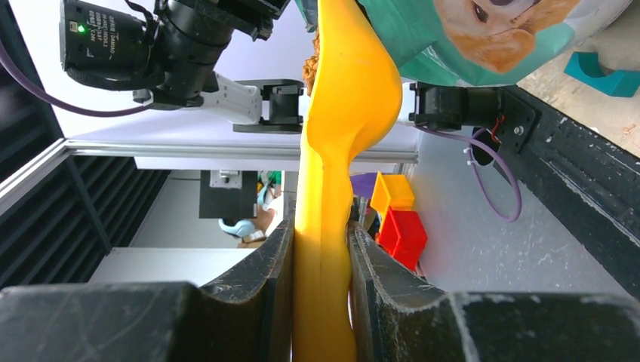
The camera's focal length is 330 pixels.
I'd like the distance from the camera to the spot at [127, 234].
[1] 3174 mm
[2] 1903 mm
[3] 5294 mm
1
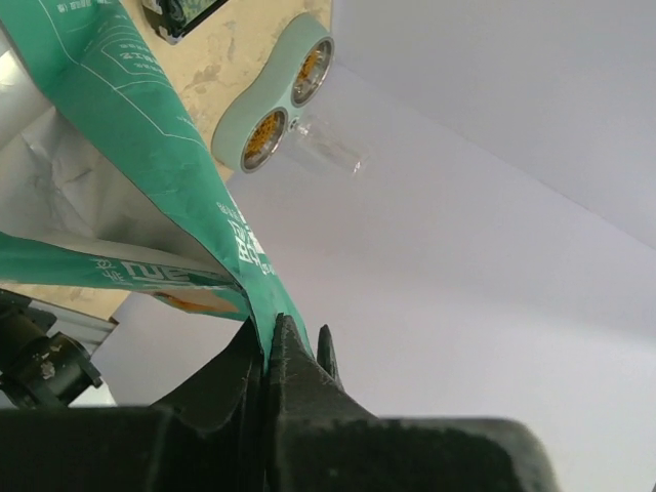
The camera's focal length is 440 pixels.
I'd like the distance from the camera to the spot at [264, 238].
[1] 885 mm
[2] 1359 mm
1
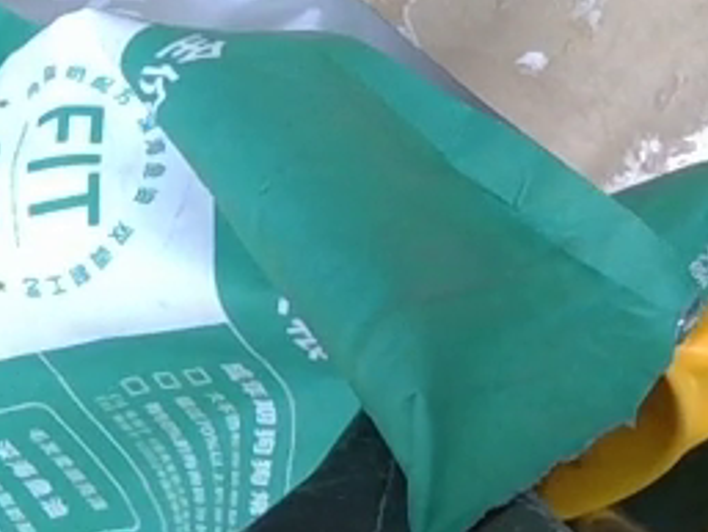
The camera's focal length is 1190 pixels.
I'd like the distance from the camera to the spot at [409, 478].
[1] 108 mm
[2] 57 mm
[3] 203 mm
1
